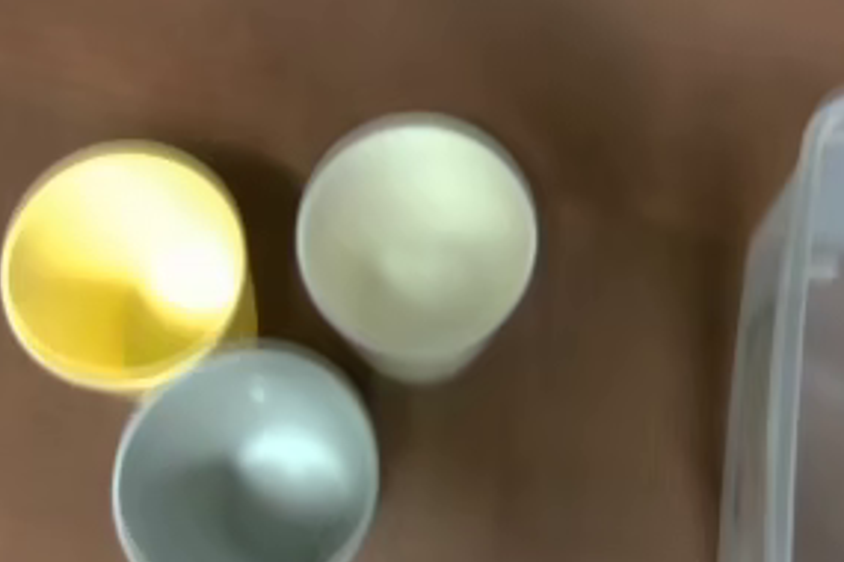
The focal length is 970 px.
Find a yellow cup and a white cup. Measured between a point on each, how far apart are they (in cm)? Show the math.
Yellow cup: at (128, 300), depth ≈ 37.4 cm
White cup: at (416, 226), depth ≈ 32.1 cm
Difference across the image ≈ 11.7 cm
Depth difference = 37.4 - 32.1 = 5.3 cm
Total distance = √(difference across the image² + depth difference²) = √(11.7² + 5.3²) = 12.8 cm
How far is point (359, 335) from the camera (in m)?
0.304
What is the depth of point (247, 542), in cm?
35.3
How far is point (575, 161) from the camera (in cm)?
41.1
